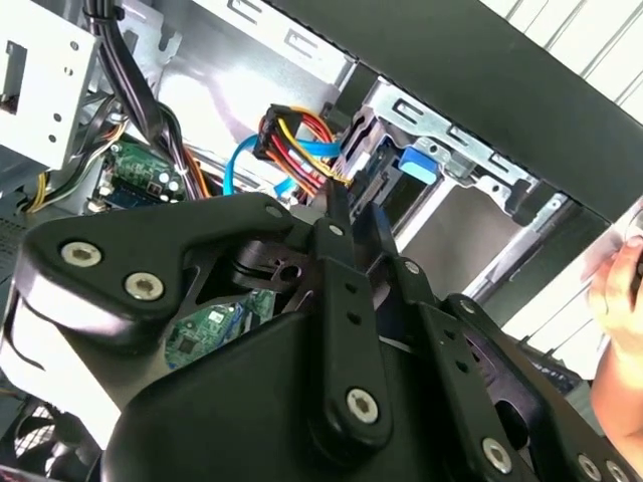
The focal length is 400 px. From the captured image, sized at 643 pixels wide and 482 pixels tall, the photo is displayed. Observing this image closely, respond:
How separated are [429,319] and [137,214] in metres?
0.070

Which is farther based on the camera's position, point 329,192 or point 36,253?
point 329,192

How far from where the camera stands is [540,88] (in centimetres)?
14.4

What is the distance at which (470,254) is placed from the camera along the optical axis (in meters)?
0.238

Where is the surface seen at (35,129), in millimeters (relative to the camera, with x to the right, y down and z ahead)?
(-117, -45, 161)

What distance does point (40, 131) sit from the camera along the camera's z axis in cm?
16.2

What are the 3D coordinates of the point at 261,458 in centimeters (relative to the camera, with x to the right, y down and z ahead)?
(-0.8, 3.2, 5.7)

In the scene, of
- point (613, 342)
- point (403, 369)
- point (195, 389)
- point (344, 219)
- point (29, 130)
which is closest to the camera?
point (195, 389)

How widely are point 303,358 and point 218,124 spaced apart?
0.283m

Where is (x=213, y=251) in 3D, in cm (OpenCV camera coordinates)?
(-2.5, 0.3, 9.2)

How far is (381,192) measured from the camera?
0.186m

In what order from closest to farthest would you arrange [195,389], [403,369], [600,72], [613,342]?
[195,389], [403,369], [600,72], [613,342]

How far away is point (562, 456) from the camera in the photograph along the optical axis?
77 mm

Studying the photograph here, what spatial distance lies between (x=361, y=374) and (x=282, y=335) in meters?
0.018

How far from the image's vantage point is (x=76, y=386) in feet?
0.222

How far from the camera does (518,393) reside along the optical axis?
0.312 feet

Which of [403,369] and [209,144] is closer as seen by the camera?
[403,369]

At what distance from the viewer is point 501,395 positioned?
100 millimetres

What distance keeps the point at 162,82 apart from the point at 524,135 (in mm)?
266

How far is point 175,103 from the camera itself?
313mm

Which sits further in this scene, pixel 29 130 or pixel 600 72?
pixel 600 72

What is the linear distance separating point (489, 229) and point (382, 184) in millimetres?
82

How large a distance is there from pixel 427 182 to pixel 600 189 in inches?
2.75
